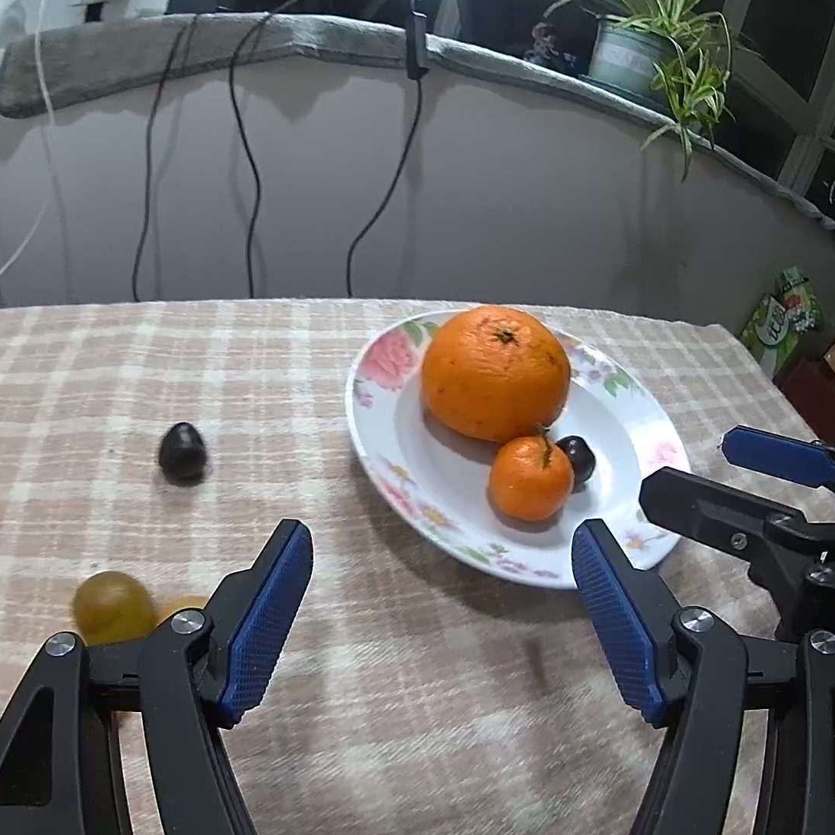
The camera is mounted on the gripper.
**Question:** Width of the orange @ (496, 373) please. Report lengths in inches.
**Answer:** 2.7 inches

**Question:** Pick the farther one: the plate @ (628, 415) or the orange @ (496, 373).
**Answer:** the plate

